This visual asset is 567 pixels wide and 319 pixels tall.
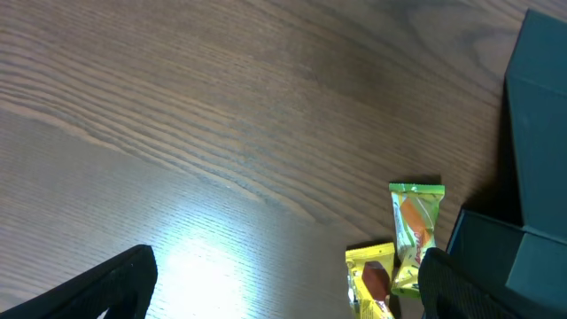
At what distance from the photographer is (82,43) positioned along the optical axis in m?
0.303

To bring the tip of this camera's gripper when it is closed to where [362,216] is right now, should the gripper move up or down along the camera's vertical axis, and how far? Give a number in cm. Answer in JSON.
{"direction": "down", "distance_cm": 3.0}

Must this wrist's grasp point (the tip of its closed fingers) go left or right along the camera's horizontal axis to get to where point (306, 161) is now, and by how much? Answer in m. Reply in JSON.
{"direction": "right", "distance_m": 0.024}

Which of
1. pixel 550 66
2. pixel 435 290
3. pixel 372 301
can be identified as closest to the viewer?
pixel 435 290

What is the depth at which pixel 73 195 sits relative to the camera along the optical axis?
0.309 meters

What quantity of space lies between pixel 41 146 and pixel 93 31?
0.445 ft

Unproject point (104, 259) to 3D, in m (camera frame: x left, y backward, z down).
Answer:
(0.200, -0.314, 0.109)

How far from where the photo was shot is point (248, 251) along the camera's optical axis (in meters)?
0.320

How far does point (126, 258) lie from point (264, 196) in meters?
0.239

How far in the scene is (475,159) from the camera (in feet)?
1.076

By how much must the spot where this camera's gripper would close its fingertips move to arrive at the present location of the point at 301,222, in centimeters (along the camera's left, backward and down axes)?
(-1.9, -22.6, 3.7)

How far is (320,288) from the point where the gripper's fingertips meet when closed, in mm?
260

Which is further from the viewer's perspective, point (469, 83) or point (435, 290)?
point (469, 83)

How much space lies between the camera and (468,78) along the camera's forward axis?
0.323 m

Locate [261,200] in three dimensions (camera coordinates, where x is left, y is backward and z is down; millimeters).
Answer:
(26, -319, 45)

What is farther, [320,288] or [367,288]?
[320,288]

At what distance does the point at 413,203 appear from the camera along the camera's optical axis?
0.307 metres

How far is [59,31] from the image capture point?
302 millimetres

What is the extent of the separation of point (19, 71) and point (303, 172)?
32.0cm

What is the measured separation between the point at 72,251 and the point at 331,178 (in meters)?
0.296

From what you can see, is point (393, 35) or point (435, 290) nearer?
point (435, 290)

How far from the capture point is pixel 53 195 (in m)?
0.308

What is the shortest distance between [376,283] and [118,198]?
29.1 cm

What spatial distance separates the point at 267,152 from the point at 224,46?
0.124m

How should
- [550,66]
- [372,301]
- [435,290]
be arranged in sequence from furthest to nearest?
[550,66]
[372,301]
[435,290]

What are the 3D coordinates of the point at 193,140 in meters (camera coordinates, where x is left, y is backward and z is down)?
(0.100, -0.313, -0.021)

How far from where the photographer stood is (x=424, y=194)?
0.311m
